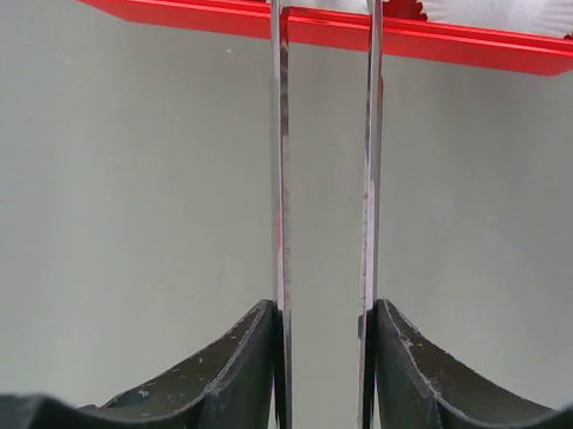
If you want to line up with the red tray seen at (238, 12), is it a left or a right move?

left

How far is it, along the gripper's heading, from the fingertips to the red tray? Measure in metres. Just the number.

0.116

